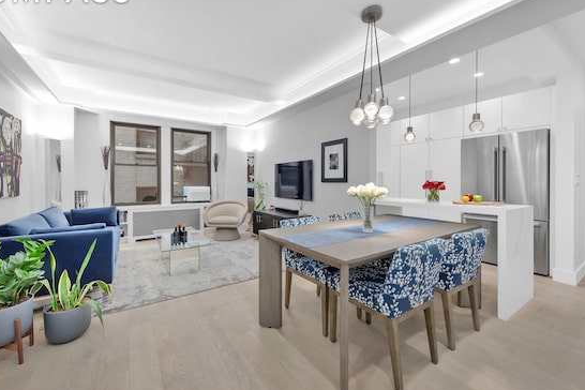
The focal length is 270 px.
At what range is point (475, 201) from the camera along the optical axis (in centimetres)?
292

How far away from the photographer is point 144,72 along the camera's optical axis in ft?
11.0

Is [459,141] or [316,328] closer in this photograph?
[316,328]

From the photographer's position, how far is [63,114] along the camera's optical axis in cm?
439

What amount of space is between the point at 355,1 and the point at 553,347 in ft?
9.82

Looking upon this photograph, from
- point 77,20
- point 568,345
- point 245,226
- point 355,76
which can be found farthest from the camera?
point 245,226

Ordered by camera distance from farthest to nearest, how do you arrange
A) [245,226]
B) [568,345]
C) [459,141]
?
[245,226] → [459,141] → [568,345]

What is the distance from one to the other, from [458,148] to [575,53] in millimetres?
1527

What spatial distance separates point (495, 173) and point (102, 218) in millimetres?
5835

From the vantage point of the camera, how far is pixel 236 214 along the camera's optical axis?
5.67 metres

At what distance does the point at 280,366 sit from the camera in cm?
179

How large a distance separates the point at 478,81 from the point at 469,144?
850mm

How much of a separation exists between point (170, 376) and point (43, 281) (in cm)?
126

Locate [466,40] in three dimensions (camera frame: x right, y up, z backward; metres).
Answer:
(1.59, 1.43, -2.53)

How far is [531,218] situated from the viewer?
9.32ft

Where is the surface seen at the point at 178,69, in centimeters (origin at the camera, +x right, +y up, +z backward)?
(-158, 174, -358)

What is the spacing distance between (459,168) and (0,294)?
522 centimetres

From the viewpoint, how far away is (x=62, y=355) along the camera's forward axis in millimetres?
1828

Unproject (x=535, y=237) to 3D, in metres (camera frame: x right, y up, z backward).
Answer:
(3.08, -0.53, -3.61)

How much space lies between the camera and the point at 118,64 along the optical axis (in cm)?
317

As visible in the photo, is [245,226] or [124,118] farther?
[245,226]

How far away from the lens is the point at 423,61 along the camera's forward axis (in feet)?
9.60

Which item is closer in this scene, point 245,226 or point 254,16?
point 254,16
